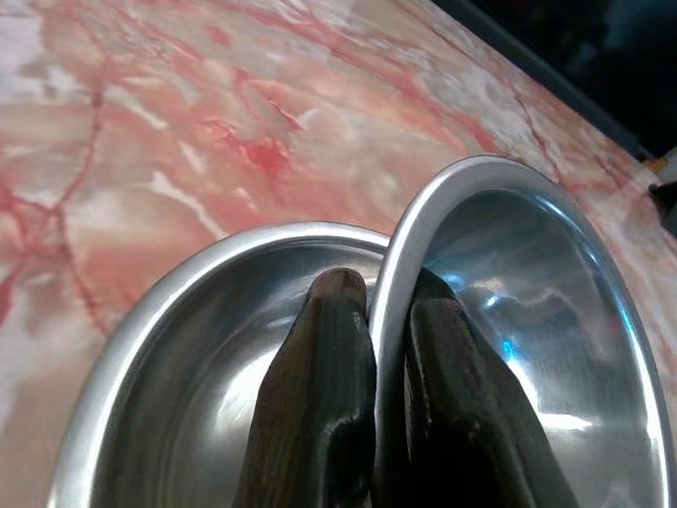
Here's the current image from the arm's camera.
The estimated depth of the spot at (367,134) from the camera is 32.2 cm.
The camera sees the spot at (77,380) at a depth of 13.5 cm.
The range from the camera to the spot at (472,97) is 49.6 cm.
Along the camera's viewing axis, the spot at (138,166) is 20.0 cm out.
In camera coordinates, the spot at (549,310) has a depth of 15.3 cm.
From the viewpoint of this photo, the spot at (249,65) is 30.0 cm away.
